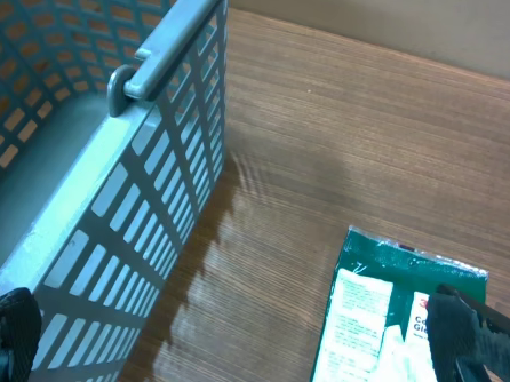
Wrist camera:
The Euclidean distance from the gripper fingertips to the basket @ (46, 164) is 40.7 centimetres.
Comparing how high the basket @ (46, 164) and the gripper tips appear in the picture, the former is higher.
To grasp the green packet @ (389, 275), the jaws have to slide right.
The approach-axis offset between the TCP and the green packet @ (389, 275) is 21.0 centimetres.
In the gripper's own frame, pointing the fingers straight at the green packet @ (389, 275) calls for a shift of 15.0 centimetres to the right and 17.1 centimetres down.
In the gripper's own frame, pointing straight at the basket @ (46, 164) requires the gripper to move down.
